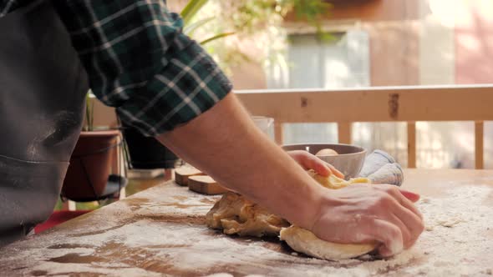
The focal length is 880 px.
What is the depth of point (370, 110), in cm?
253.8
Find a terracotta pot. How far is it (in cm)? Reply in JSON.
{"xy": [90, 164], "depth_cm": 221.8}
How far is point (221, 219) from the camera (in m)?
1.49
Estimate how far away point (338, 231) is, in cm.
133.9
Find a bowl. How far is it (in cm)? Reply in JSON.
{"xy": [340, 160], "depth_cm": 168.9}
